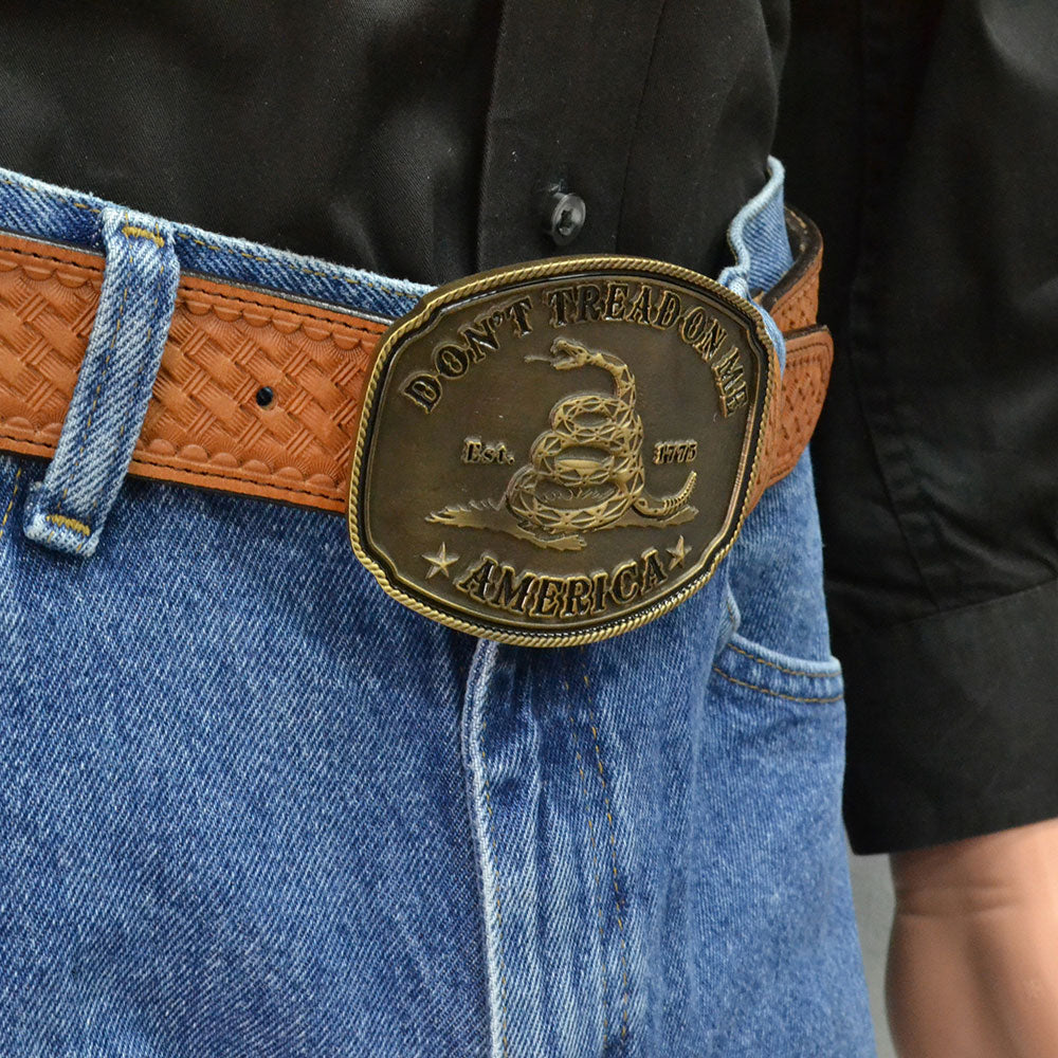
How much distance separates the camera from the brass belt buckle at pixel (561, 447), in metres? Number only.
0.347
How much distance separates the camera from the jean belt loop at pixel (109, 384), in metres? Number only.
0.319
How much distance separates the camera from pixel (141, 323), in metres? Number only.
0.318
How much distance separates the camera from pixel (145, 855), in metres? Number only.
0.334
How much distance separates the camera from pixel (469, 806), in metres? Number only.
0.354
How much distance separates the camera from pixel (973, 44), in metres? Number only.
0.471
